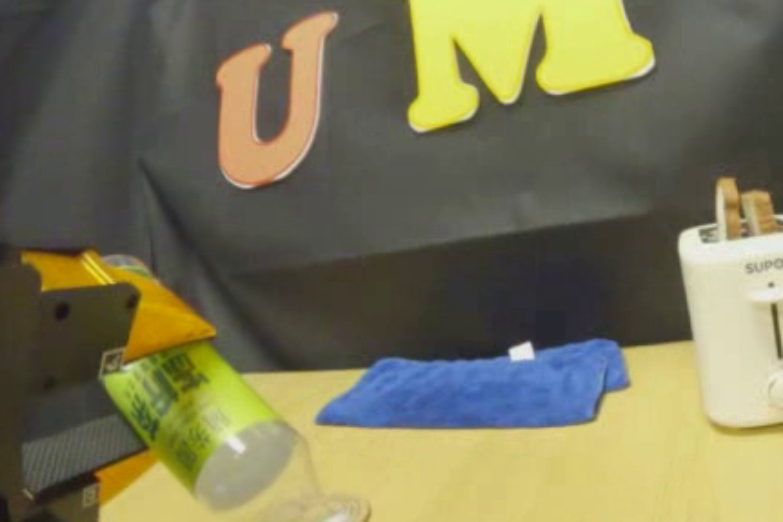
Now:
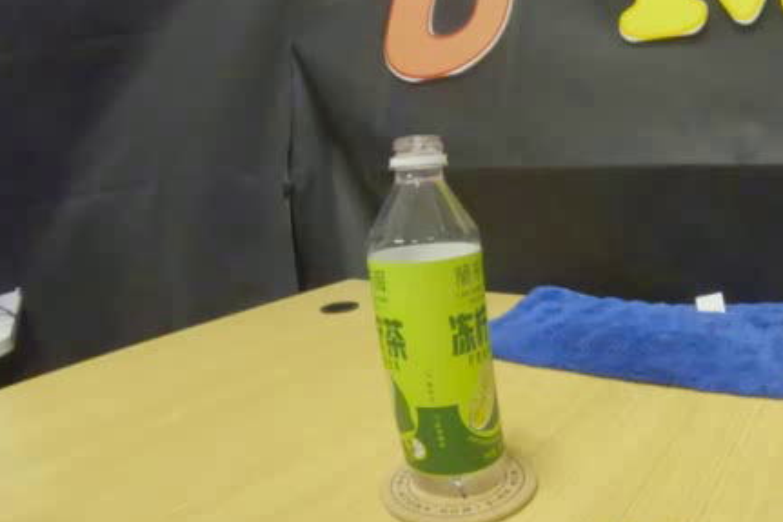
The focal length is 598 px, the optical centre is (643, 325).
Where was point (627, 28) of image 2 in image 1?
[415, 119]
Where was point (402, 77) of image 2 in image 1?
[237, 184]
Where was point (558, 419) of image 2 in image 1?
[386, 470]
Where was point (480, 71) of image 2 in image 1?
[301, 173]
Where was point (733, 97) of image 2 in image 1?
[507, 169]
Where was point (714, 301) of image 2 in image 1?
[525, 350]
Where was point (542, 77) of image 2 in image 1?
[352, 171]
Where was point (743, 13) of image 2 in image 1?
[507, 93]
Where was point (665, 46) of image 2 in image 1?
[448, 132]
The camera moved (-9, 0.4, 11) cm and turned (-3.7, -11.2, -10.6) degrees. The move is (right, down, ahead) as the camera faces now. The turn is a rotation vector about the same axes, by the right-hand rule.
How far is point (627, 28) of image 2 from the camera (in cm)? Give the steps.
In image 1: (415, 119)
Lens distortion: too large to triangulate
Estimated depth ≈ 71.1 cm
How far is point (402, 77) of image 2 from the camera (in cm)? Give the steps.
In image 1: (237, 184)
Lens distortion: too large to triangulate
Estimated depth ≈ 95.1 cm
